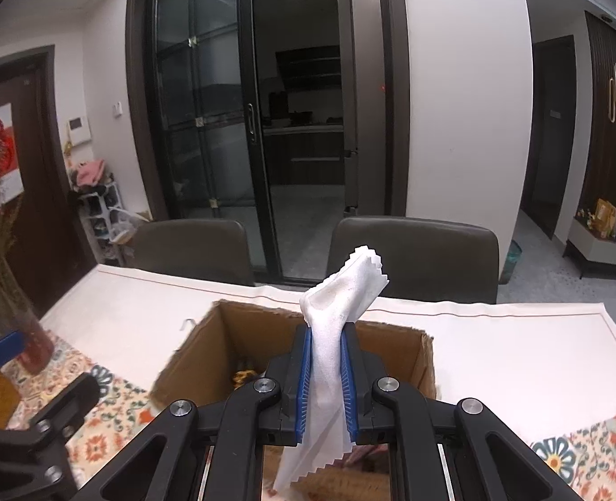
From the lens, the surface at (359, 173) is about 1.436 m away.
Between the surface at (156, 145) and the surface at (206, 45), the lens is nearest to the surface at (206, 45).
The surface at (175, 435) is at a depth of 0.051 m.
